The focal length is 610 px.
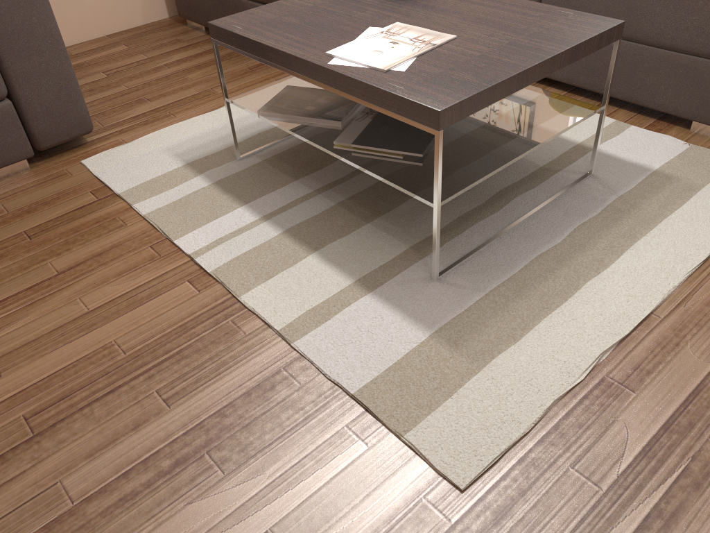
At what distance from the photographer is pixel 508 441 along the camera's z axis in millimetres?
1411

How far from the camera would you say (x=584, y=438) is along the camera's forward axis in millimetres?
1413

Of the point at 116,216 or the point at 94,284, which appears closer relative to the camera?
the point at 94,284

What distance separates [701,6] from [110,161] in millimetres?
2363

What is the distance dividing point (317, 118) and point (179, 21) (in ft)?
8.03

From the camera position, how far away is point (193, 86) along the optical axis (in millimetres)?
3191

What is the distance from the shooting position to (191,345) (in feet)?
5.65

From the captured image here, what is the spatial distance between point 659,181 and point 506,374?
3.67 ft

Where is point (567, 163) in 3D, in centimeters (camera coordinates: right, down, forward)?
(81, -39, 235)

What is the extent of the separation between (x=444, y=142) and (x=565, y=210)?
493mm

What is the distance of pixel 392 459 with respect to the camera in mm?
1402

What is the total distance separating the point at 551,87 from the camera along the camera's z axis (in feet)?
9.54

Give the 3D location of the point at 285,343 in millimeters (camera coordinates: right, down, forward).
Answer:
(-193, 214, 1706)

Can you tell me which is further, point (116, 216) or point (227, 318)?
point (116, 216)

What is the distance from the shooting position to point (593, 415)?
57.5 inches

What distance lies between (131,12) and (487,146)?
303 cm

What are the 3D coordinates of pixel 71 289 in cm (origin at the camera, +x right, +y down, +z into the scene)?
(-90, 7, 195)

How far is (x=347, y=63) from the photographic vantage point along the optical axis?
179 cm

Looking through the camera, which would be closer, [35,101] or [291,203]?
[291,203]

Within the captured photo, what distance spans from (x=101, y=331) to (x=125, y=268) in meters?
0.29

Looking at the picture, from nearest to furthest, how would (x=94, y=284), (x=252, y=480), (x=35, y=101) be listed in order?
(x=252, y=480)
(x=94, y=284)
(x=35, y=101)

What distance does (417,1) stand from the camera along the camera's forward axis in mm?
2224

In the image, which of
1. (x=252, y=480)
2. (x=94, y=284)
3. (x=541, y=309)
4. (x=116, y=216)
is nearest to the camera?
(x=252, y=480)
